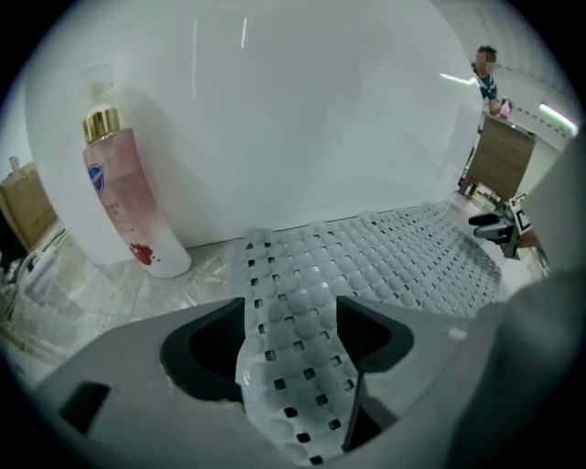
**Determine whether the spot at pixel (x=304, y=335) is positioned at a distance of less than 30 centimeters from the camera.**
Yes

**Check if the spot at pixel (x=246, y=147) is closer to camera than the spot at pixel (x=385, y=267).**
Yes

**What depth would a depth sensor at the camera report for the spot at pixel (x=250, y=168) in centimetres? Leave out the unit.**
15.8

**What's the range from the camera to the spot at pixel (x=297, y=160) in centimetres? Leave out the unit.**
17.3

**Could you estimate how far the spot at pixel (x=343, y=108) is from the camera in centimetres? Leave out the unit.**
13.9

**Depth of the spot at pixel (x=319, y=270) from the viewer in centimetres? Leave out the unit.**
18.7

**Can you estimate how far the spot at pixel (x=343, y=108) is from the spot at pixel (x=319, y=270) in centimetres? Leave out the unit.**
22.3

